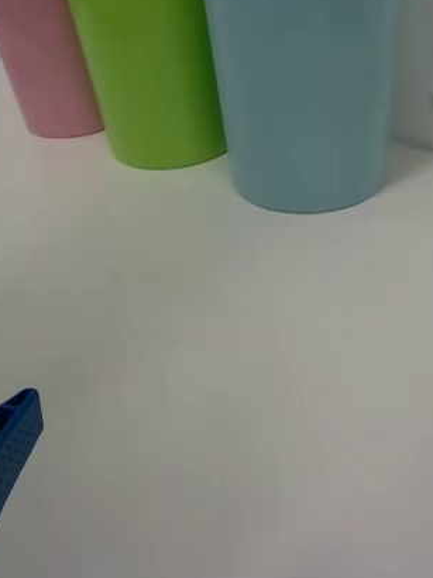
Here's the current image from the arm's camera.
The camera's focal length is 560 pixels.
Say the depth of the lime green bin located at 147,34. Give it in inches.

18.9 inches

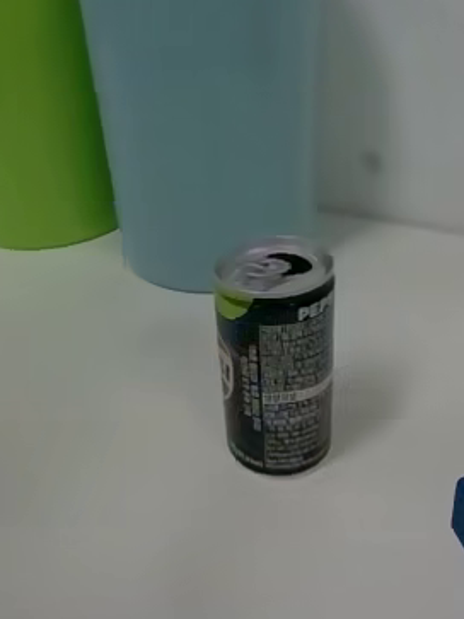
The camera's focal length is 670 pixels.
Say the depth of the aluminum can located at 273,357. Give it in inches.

11.1 inches

